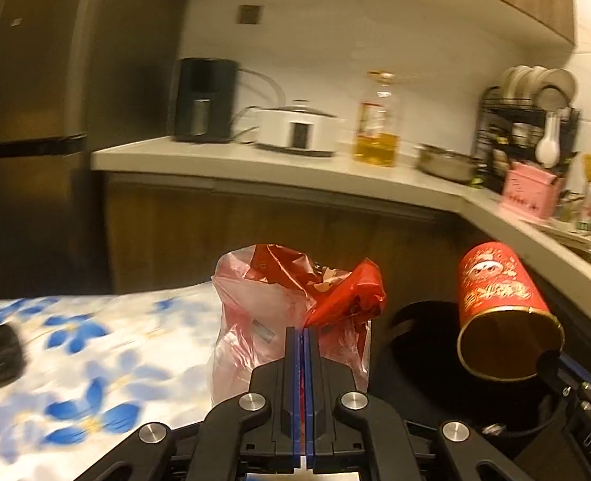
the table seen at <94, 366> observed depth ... 0.289 m
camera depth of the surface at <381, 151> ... 1.076 m
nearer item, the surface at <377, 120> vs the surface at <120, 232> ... The surface at <120, 232>
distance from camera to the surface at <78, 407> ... 0.229 m
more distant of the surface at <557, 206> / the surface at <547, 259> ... The surface at <557, 206>
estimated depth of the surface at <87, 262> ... 0.760 m
